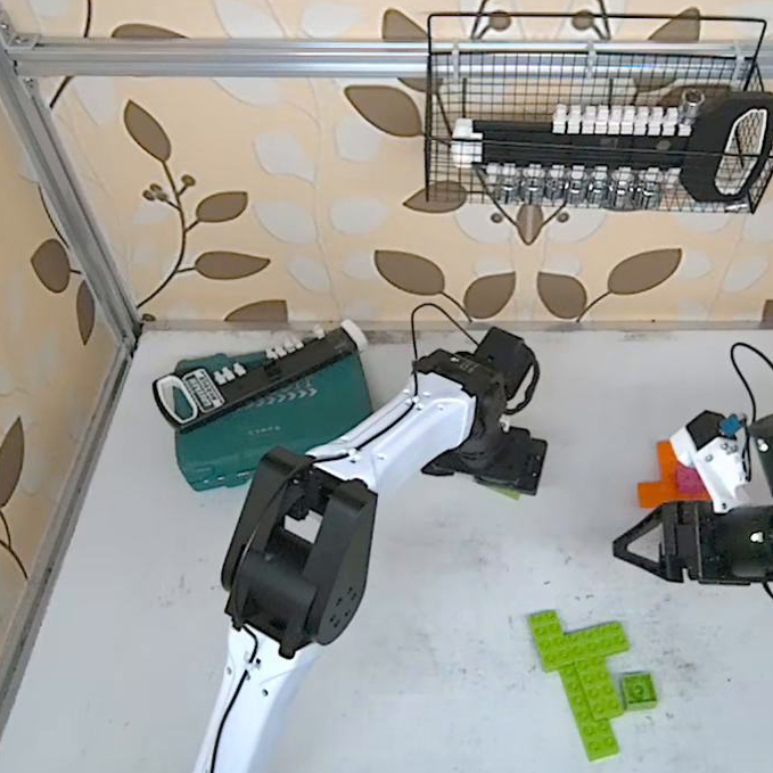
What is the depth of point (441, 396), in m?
0.73
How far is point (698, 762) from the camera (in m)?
0.85
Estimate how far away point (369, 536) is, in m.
0.62
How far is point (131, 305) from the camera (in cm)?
124.2
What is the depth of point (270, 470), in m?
0.61
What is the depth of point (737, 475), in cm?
71.2
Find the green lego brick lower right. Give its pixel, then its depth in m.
(599, 739), 0.855 m
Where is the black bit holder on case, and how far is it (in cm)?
(183, 396), 106.8 cm
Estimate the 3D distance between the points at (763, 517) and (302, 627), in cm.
36.5
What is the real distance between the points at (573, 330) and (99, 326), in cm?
68.8
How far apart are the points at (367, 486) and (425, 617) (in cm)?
37.7
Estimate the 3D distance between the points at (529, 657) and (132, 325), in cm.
77.0
